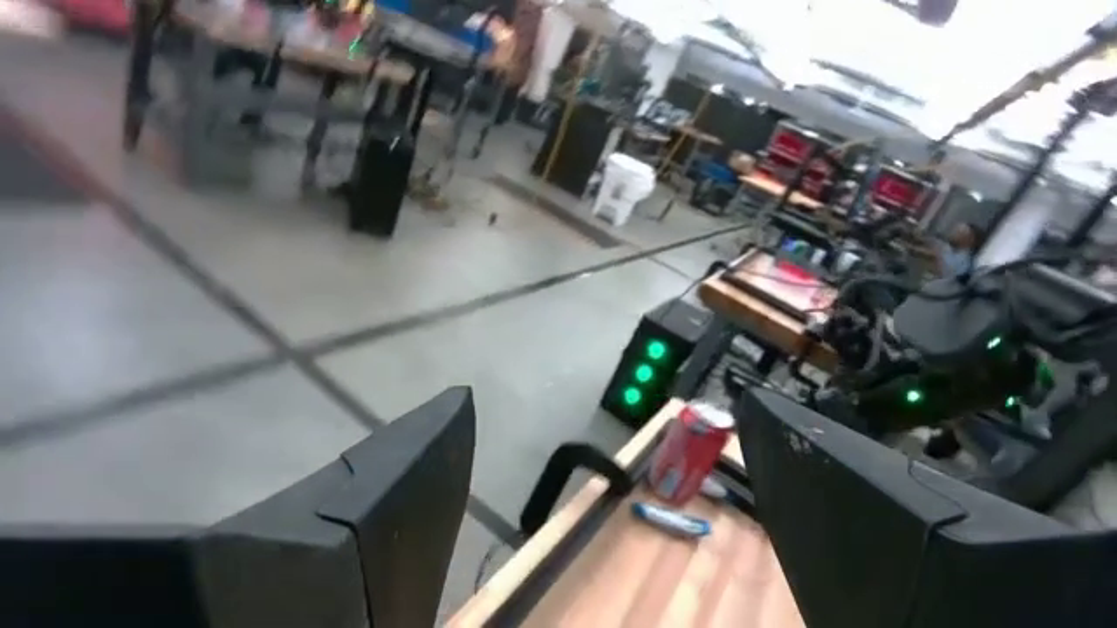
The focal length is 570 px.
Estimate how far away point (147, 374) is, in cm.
172.1
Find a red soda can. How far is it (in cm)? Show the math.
Location: (685, 459)
Edges: (663, 500), (711, 405)
Span in pixels = sqrt((711 - 663)^2 + (500 - 405)^2) = 106 px
Real span ≈ 13.0 cm
Depth = focal length * real span / span in pixels = 570 * 13.0 / 106 = 69.9 cm
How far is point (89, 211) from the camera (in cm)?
237.8
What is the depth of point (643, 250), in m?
5.167
